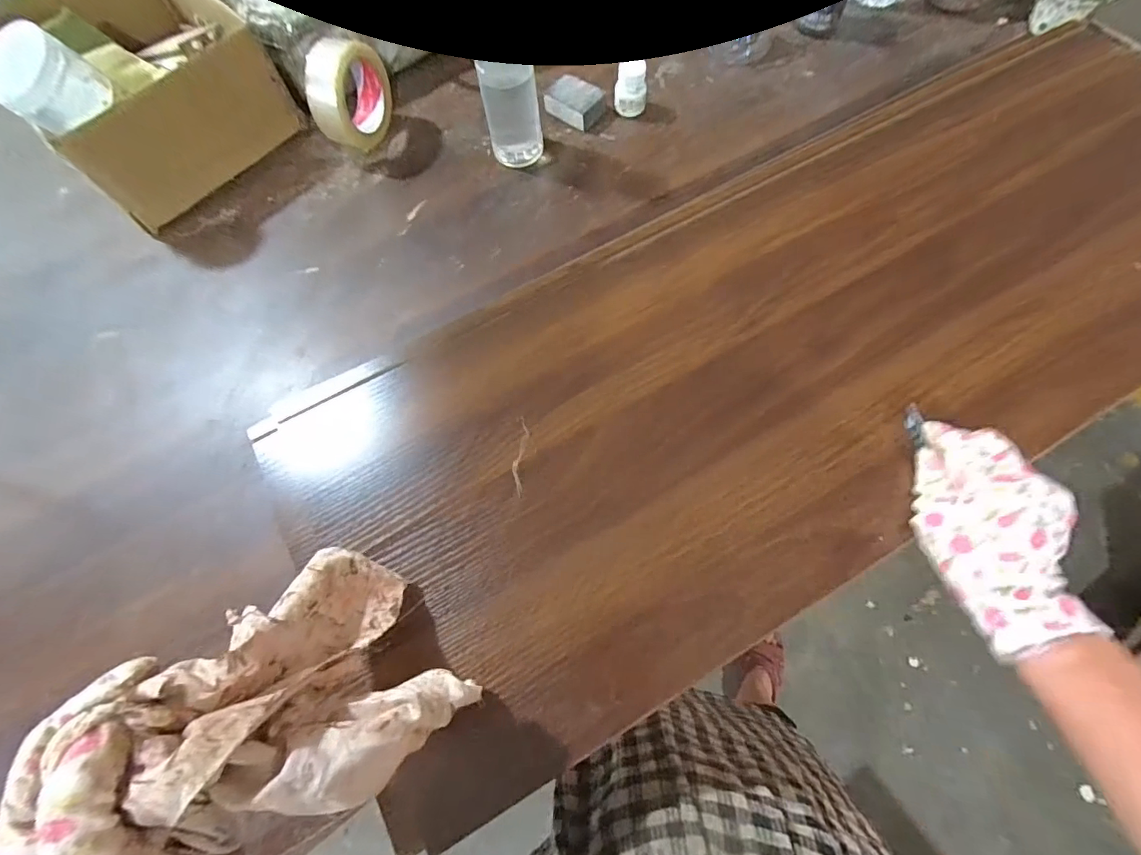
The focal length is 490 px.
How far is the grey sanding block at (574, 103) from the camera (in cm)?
63.0
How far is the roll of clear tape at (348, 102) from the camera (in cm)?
58.7
